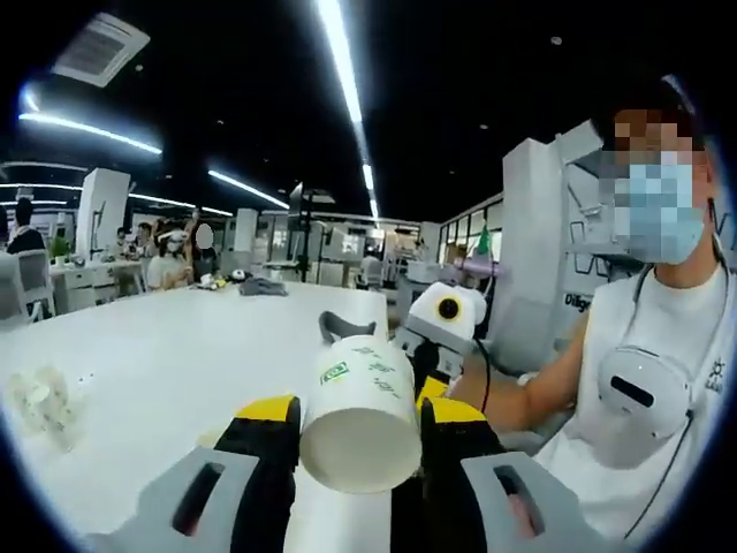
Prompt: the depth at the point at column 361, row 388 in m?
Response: roughly 0.087 m

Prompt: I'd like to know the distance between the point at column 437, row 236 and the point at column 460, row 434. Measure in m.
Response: roughly 4.663 m

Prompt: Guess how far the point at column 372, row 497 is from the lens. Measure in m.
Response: roughly 0.261 m

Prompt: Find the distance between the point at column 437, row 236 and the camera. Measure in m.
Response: roughly 4.425 m

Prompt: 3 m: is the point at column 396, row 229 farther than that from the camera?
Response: yes

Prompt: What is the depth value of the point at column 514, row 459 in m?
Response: roughly 0.053 m

